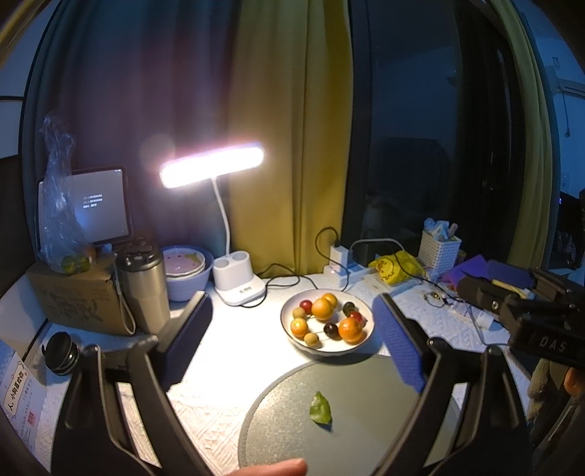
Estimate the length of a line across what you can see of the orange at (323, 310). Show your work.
Real size ≈ 4.2 cm
Endpoints: (314, 301), (330, 317)
Size in pixels = √((330 - 314)² + (317 - 301)²) = 23 px
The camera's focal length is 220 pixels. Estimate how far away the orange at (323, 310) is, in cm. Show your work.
Depth = focal length × real size / size in pixels = 220 × 4.2 / 23 = 40.2 cm
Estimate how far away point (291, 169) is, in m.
0.459
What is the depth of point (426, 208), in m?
0.750
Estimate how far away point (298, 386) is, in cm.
27.8
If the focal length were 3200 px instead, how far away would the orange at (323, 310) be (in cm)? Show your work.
Depth = focal length × real size / size in pixels = 3200 × 4.2 / 23 = 584.3 cm
